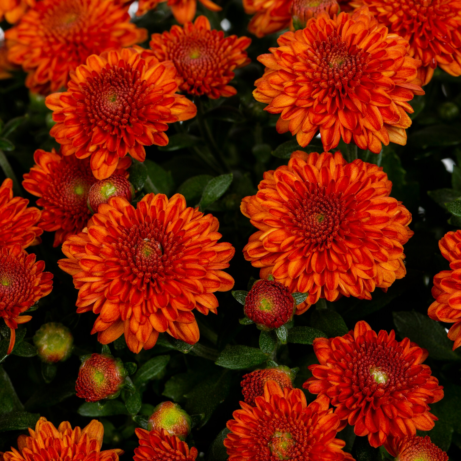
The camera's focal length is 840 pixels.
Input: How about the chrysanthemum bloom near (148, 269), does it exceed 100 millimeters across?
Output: No.
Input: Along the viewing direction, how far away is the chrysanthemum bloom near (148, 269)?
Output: Around 9.5 inches.
